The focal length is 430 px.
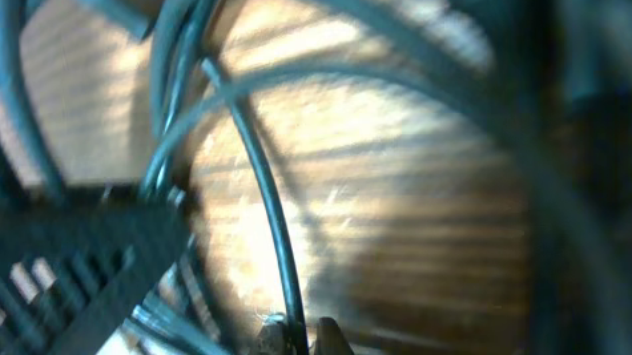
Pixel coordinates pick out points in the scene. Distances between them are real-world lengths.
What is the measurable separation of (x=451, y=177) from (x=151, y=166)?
78 millimetres

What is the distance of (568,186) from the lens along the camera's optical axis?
0.212 ft

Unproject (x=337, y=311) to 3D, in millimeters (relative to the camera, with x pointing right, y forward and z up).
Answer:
(5, 103, -32)

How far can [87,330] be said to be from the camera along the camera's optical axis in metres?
0.094

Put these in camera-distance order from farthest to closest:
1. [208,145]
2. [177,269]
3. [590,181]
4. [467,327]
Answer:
1. [177,269]
2. [208,145]
3. [467,327]
4. [590,181]

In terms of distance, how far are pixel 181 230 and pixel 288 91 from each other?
0.170 ft

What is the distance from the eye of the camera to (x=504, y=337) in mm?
80

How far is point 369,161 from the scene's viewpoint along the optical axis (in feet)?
0.272

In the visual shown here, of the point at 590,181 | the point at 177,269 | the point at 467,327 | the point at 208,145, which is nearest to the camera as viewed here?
the point at 590,181

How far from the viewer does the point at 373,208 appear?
8.6 centimetres

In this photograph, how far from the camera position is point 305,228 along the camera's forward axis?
9.9cm

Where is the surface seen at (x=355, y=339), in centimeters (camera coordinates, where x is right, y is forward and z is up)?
(1.0, 10.3, -3.9)

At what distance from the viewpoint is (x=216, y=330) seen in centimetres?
13.3

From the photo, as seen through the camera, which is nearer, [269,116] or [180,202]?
[269,116]

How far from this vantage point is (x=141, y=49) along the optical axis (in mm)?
108

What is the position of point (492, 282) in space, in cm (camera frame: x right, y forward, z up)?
(3.2, 7.8, -1.9)

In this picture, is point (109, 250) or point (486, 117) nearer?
point (486, 117)

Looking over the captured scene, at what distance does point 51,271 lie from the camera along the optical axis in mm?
88

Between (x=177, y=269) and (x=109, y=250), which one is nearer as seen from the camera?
(x=109, y=250)

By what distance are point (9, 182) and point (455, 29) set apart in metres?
0.100

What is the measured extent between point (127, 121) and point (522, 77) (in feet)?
0.336

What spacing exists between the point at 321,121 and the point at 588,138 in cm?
4.5

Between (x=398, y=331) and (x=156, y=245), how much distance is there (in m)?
0.062
